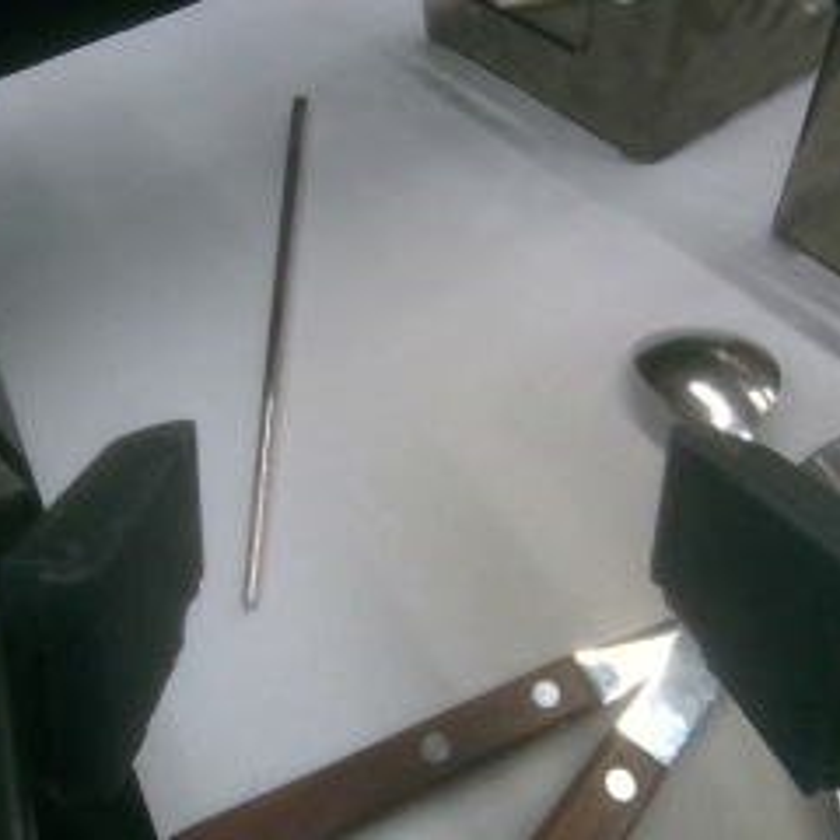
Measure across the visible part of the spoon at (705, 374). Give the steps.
Actual size ≈ 4.0 cm
Opposite edges: (634, 351), (776, 398)
Size in the image = √((776 − 634)² + (398 − 351)²) = 150 px
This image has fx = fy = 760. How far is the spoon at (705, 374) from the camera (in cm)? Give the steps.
Distance = focal length × actual size ÷ size in the image = 760 × 4.0 ÷ 150 = 20.3 cm
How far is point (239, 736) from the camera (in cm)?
18.0
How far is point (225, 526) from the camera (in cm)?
21.6
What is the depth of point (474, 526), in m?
0.20
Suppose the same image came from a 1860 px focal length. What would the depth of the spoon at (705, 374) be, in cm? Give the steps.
Distance = focal length × actual size ÷ size in the image = 1860 × 4.0 ÷ 150 = 49.6 cm
